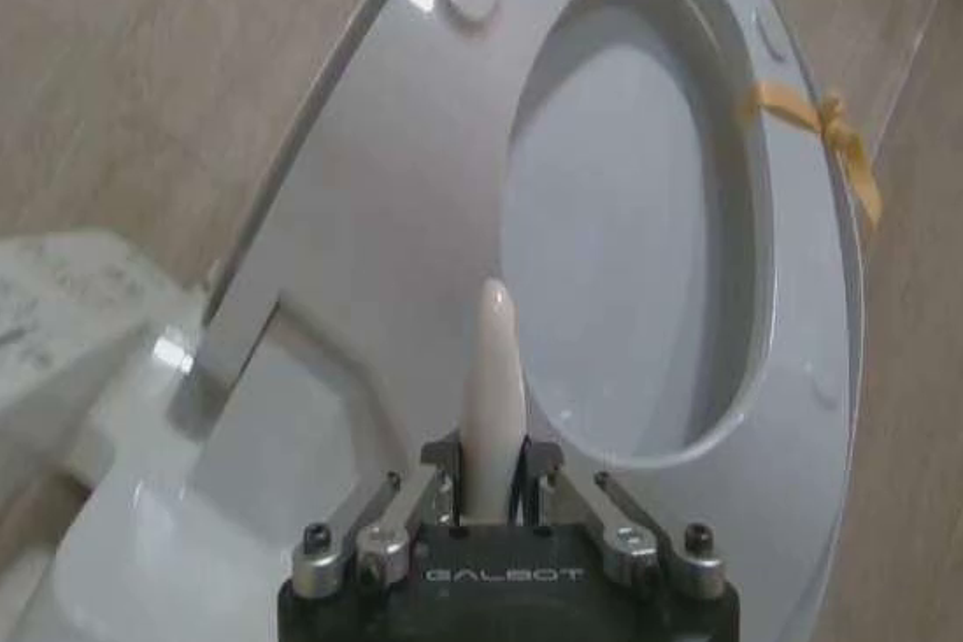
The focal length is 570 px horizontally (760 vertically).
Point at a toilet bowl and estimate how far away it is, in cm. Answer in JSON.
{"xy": [683, 295], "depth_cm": 44.4}
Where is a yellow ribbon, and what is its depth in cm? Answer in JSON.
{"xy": [776, 99], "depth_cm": 44.0}
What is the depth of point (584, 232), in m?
0.416
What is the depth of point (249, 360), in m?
0.305
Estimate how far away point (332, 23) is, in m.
0.589
